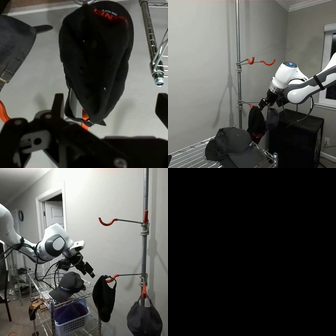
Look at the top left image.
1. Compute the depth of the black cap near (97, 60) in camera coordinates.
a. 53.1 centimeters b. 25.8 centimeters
b.
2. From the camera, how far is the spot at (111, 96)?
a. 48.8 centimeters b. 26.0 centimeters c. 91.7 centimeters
b.
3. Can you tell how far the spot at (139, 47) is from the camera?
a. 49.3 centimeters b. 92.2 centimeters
b.
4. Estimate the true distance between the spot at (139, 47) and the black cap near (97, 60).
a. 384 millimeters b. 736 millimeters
b.
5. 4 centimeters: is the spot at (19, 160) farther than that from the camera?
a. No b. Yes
b.
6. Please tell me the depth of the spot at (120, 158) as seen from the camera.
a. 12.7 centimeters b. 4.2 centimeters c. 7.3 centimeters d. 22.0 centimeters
c.
